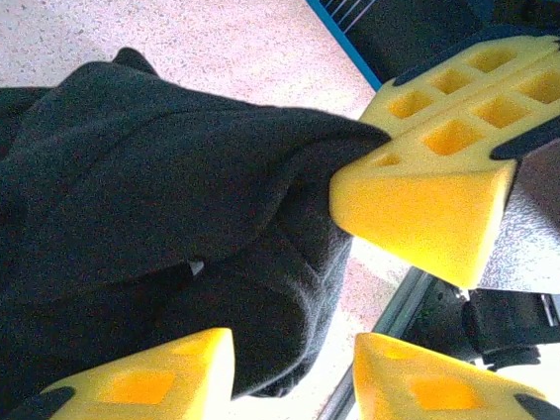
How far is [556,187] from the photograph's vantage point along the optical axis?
0.252ft

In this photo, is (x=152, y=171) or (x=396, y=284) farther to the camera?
(x=396, y=284)

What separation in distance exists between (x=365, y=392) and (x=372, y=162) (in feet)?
0.165

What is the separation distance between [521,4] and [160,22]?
0.406 meters

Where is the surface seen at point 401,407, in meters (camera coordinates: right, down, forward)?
(0.019, 0.031, 0.059)

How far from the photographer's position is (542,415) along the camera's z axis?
0.184 ft

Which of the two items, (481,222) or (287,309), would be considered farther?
(287,309)

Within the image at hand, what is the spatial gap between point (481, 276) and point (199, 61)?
421 millimetres

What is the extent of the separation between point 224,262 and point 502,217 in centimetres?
6.8

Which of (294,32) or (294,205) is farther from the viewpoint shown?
(294,32)

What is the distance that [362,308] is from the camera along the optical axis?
0.423 meters

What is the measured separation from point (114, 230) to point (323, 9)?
26.54 inches

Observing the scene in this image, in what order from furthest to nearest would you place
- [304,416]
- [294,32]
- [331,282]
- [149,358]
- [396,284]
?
[294,32], [396,284], [304,416], [331,282], [149,358]

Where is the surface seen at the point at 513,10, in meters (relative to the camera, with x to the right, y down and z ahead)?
(0.074, -0.063, 0.119)

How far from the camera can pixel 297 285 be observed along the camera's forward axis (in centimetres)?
10.4

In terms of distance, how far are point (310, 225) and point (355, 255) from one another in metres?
0.364

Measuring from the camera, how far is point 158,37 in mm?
422

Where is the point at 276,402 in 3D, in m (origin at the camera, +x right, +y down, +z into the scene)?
(-0.003, 0.164, 0.327)

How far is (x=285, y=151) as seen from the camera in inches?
3.69

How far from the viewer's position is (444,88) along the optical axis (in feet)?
0.337

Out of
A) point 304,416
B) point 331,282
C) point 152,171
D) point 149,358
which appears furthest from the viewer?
point 304,416

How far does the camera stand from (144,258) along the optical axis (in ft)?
0.337

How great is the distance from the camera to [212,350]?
0.256ft
